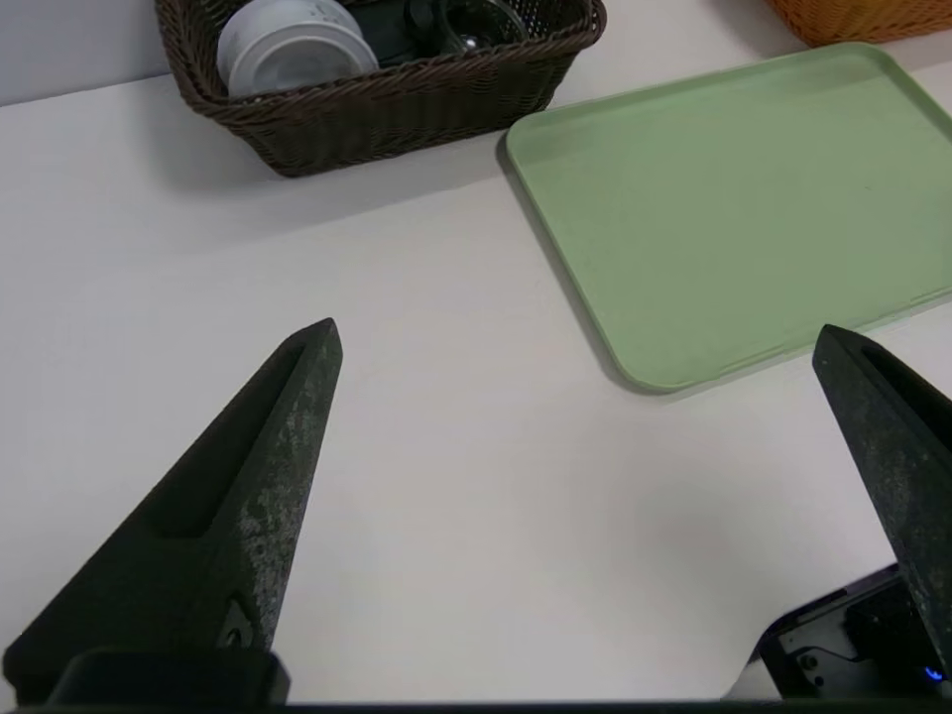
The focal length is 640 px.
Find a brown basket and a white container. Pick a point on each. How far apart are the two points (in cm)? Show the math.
Brown basket: at (425, 102), depth: about 45.9 cm
White container: at (289, 46), depth: about 42.1 cm
Gap across the image: about 8.8 cm
Depth gap = 45.9 - 42.1 = 3.8 cm
Distance = sqrt(gap across the image^2 + depth gap^2) = sqrt(8.8^2 + 3.8^2) = 9.6 cm
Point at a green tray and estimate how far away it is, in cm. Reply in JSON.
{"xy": [770, 196], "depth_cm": 50.4}
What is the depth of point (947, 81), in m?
0.590
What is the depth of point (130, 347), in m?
0.421
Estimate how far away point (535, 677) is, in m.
0.336
